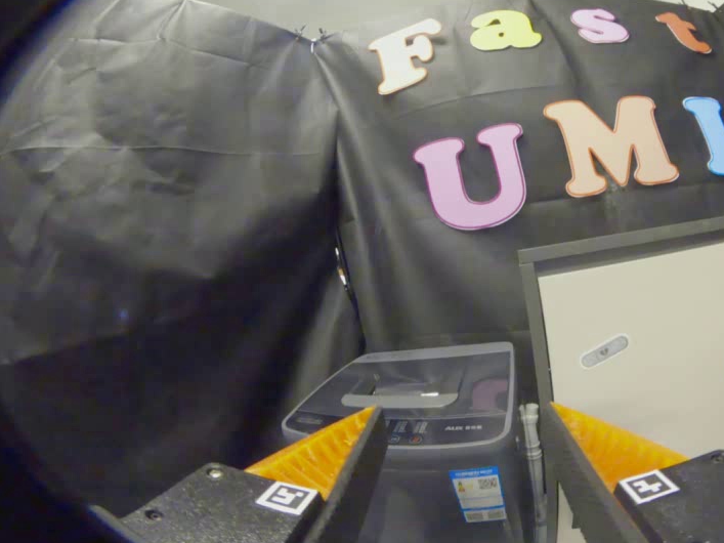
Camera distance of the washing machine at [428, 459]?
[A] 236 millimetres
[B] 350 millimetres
[B] 350 millimetres
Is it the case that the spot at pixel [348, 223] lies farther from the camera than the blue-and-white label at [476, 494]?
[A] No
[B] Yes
[B] Yes
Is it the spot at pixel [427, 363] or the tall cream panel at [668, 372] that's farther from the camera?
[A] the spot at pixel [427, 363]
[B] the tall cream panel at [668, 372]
[A] the spot at pixel [427, 363]
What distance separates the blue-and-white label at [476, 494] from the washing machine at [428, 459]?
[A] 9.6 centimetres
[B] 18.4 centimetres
[A] 9.6 centimetres
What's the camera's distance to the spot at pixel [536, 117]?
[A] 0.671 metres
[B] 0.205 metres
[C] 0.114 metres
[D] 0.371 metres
[A] 0.671 metres
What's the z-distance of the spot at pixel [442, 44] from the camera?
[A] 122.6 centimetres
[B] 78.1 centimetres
[B] 78.1 centimetres
